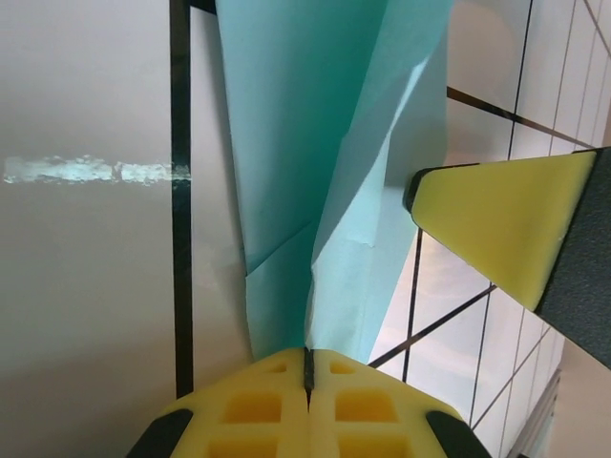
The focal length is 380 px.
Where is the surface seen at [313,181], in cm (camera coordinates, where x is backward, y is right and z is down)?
(-9.4, 0.2, -1.2)

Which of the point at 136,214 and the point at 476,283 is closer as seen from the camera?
the point at 136,214

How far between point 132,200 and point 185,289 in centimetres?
2.1

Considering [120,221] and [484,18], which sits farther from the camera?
[484,18]

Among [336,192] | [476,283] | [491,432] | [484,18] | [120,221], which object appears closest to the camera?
[120,221]

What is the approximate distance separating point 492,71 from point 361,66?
0.11 meters

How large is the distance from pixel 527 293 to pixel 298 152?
60mm

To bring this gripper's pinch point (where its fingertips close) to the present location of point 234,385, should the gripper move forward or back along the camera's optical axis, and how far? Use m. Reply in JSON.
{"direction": "back", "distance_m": 0.022}

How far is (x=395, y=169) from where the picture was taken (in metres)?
0.12

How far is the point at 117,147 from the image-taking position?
0.203ft

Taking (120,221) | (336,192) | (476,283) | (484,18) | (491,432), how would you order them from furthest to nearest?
(491,432) → (476,283) → (484,18) → (336,192) → (120,221)

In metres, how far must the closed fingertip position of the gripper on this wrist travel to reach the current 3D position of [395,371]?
0.07

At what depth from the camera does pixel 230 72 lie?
7.4 centimetres

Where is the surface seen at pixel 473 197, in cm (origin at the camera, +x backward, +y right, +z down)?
(-9.4, 4.3, -0.9)

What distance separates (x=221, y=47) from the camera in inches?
2.84

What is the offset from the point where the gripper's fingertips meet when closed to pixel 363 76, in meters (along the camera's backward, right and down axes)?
(-0.004, 0.014, -0.074)

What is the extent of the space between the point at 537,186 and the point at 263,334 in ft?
0.23

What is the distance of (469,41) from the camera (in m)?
0.15

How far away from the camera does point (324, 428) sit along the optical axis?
59 millimetres

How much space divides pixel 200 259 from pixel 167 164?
0.02 m

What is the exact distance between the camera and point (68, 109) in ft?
0.18

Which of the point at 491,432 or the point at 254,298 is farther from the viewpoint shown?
the point at 491,432

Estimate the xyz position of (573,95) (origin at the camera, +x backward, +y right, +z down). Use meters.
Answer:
(-0.313, 0.226, -0.113)

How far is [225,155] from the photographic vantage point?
0.253ft

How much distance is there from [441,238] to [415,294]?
5.8 cm

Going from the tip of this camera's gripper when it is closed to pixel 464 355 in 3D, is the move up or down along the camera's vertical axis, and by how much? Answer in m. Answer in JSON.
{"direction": "down", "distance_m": 0.036}

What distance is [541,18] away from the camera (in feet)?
0.71
